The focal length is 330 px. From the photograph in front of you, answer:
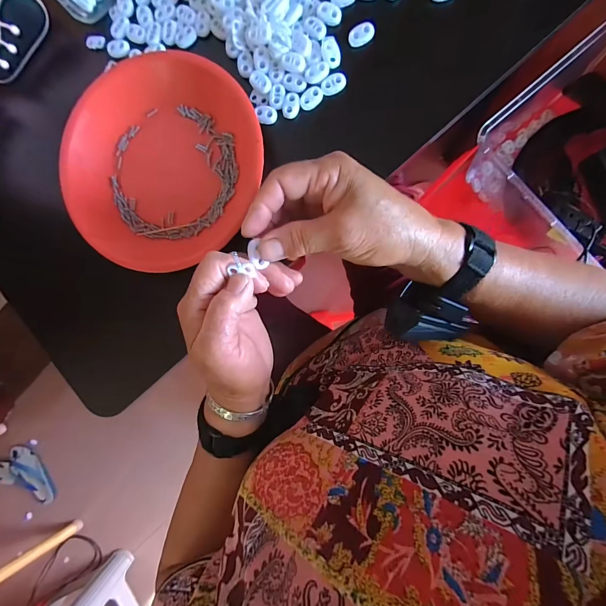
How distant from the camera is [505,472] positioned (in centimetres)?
15.9

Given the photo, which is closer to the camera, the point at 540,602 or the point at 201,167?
the point at 540,602

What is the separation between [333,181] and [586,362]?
0.667 ft

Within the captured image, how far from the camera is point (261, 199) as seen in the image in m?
0.217

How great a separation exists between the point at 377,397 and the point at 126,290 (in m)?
0.409

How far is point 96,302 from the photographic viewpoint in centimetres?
45.1

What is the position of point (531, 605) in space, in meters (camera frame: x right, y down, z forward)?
(0.086, 0.115, 0.124)

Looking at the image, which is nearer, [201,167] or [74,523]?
[201,167]

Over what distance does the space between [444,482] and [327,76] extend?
1.070 feet

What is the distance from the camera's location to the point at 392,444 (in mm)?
203

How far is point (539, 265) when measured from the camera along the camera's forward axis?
0.254 metres

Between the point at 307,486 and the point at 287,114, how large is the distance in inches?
12.06

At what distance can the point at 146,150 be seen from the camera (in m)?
0.327

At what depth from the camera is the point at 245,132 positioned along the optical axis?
0.959 ft

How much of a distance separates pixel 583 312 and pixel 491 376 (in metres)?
0.112

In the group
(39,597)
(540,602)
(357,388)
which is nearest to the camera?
(540,602)

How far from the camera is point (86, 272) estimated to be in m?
0.428

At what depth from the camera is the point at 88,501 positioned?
1228 mm

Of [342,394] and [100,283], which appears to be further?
[100,283]

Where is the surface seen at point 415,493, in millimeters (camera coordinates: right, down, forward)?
(61, 104, 178)

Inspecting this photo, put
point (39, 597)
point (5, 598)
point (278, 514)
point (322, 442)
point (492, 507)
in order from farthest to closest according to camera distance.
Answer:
point (5, 598), point (39, 597), point (322, 442), point (278, 514), point (492, 507)

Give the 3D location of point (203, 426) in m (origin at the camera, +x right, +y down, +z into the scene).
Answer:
(-0.080, 0.099, 0.263)

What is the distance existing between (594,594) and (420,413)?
101 mm
